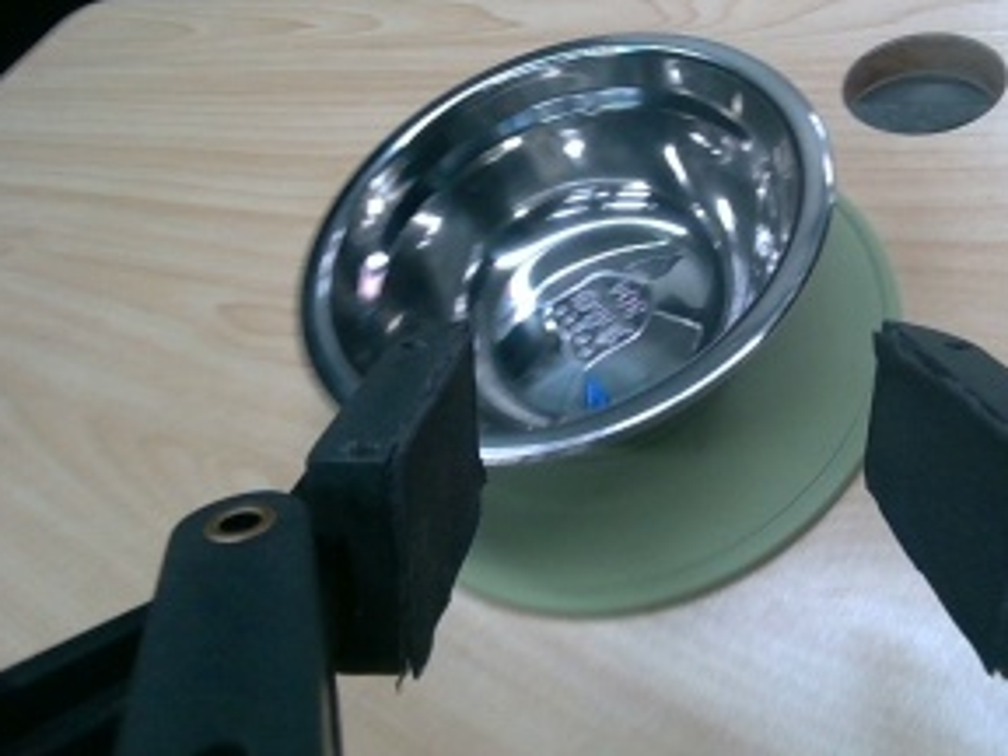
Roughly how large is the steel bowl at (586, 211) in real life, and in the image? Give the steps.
Physical span ≈ 13.4 cm
Edge pixels: (318, 373), (819, 123)
Span in pixels = √((819 − 318)² + (373 − 123)²) = 560 px
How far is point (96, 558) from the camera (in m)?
0.233
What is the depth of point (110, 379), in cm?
28.1
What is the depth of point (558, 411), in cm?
20.9
